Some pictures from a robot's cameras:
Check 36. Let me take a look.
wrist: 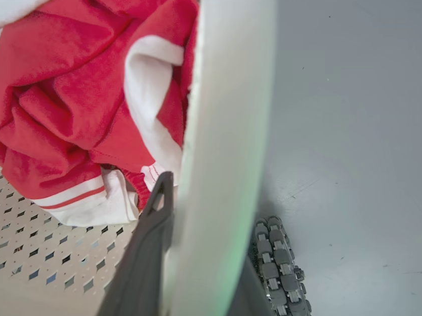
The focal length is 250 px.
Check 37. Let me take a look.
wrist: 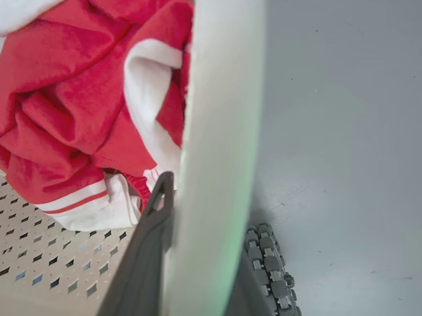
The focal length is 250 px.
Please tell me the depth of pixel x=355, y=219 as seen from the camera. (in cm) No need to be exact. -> The range from the camera to pixel x=355, y=219 is 46 cm.
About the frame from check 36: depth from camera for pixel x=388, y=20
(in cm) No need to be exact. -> The distance from the camera to pixel x=388, y=20 comes out to 38 cm.
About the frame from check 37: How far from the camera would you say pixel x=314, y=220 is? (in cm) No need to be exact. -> The depth of pixel x=314, y=220 is 46 cm.
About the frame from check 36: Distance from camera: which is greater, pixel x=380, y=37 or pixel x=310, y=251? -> Of the two, pixel x=380, y=37 and pixel x=310, y=251, the farther is pixel x=310, y=251.
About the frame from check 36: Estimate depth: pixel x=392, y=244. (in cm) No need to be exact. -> Pixel x=392, y=244 sits 47 cm from the camera.
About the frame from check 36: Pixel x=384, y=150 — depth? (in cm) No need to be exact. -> Along the camera's viewing axis, pixel x=384, y=150 is 43 cm out.
